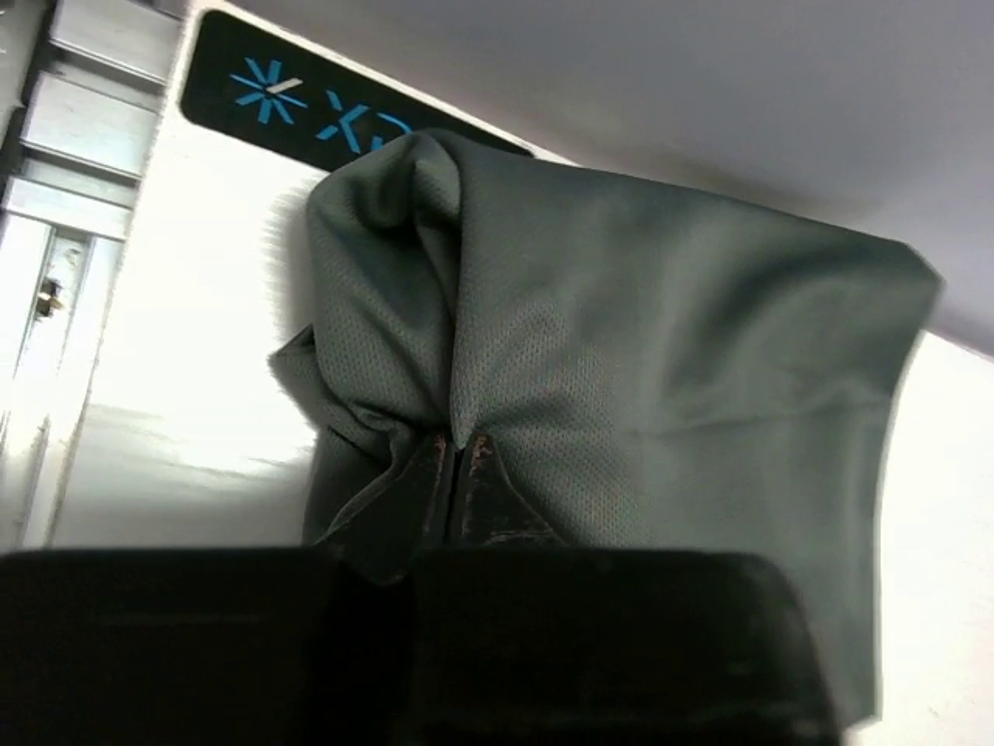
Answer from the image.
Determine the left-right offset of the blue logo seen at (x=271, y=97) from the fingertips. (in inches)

left: 2 inches

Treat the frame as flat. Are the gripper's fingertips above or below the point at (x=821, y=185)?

below

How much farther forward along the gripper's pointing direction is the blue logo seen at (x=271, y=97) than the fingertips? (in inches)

around 3 inches

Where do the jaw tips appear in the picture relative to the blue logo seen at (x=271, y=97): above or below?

below

